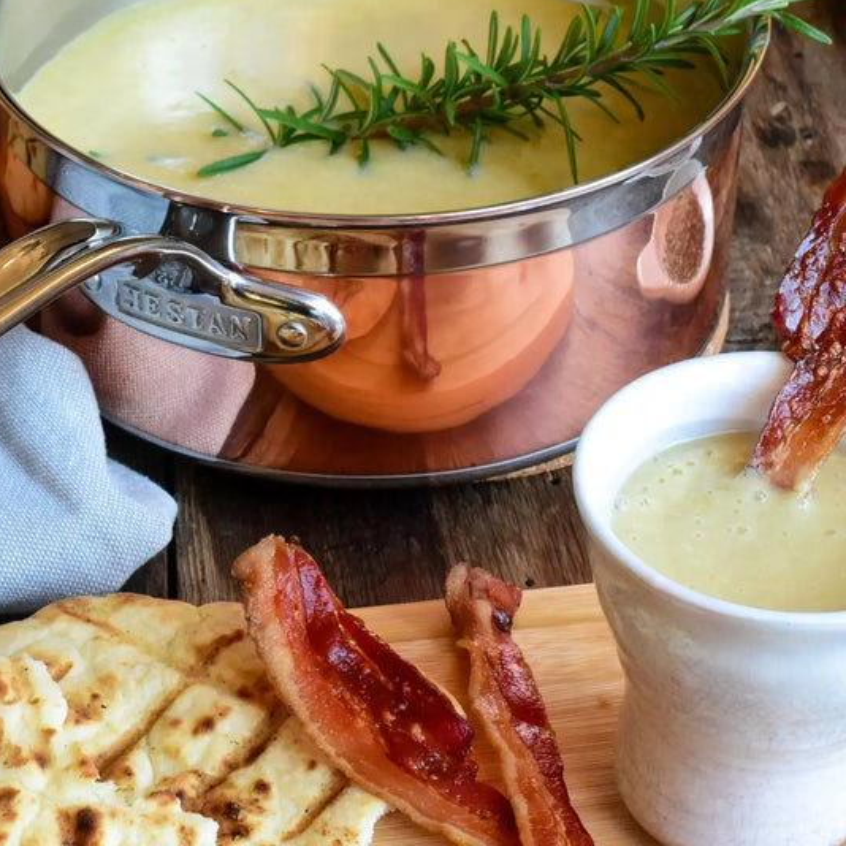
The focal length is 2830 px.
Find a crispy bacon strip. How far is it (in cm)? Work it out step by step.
Position in the image: (512, 707)
Edges: (464, 564), (556, 843)
Size in pixels = √((556 - 464)² + (843 - 564)²) = 294 px
Real size ≈ 7.6 cm
Distance from the camera = focal length · real size / size in pixels = 2830 · 7.6 / 294 = 73.2 cm
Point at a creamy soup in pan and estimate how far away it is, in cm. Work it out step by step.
Position in the image: (290, 53)
Edges: (34, 76), (713, 105)
Size in pixels = √((713 - 34)² + (105 - 76)²) = 680 px
Real size ≈ 21.6 cm
Distance from the camera = focal length · real size / size in pixels = 2830 · 21.6 / 680 = 89.9 cm
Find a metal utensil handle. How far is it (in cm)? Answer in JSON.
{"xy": [15, 303], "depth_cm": 73.0}
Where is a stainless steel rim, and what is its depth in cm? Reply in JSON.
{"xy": [376, 236], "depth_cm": 74.1}
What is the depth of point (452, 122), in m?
0.825
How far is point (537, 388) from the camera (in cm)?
79.6
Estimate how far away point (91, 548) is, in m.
0.789
